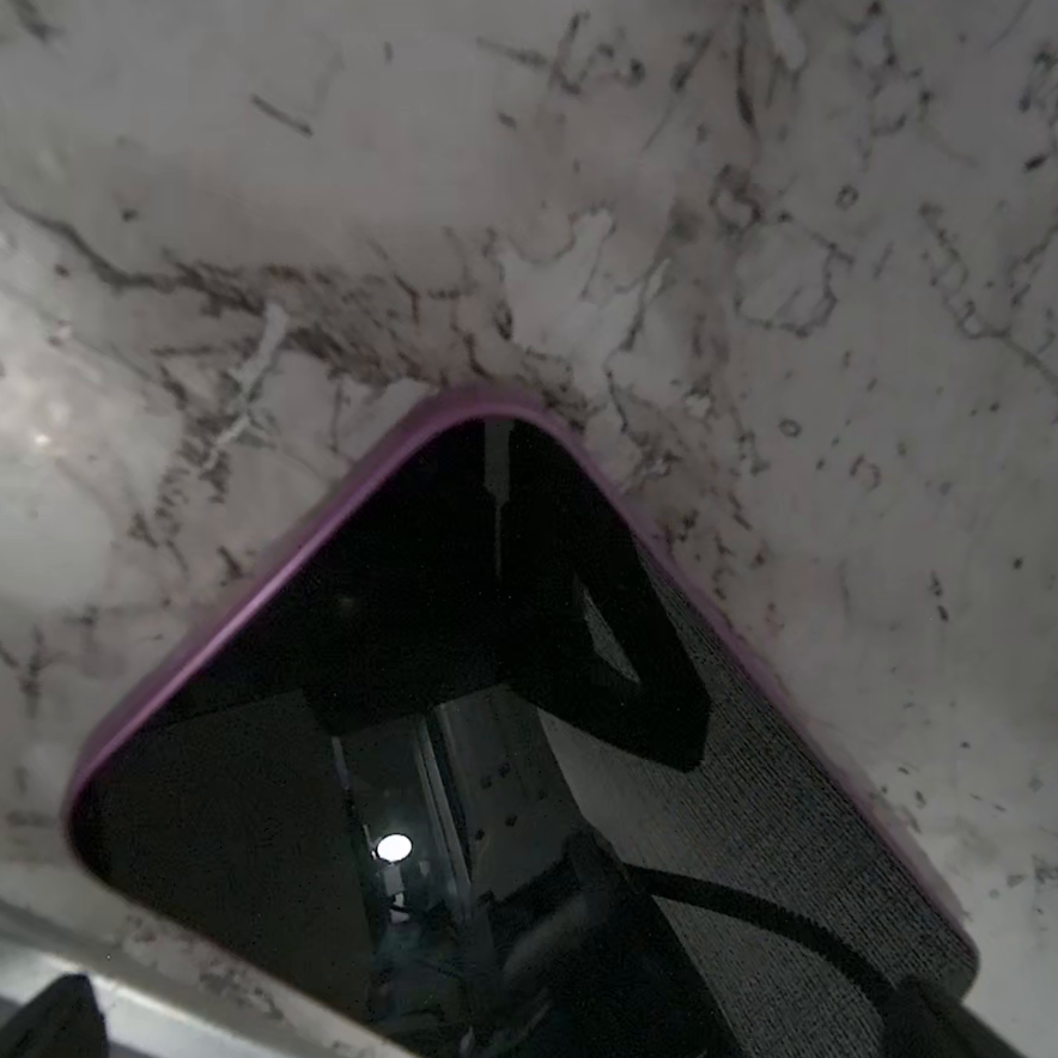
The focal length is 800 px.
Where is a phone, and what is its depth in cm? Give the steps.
Pixel: (464, 739)
Endpoints: (335, 1008), (746, 650)
Size in pixels = √((746 - 335)² + (1008 - 650)²) = 545 px
True size ≈ 7.2 cm
Distance from the camera = focal length · true size / size in pixels = 800 · 7.2 / 545 = 10.6 cm
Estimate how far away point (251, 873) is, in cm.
9.7
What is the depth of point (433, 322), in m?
0.086
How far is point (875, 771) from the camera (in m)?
0.129
